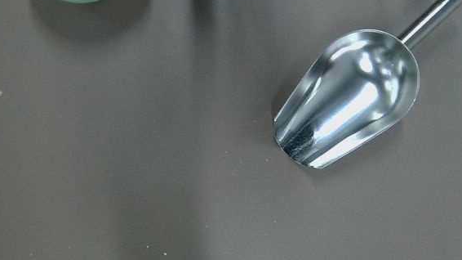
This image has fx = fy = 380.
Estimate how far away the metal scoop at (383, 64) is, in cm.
35.9
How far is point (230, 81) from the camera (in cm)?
39.9
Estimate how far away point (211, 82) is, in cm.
40.0
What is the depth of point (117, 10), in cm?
40.8
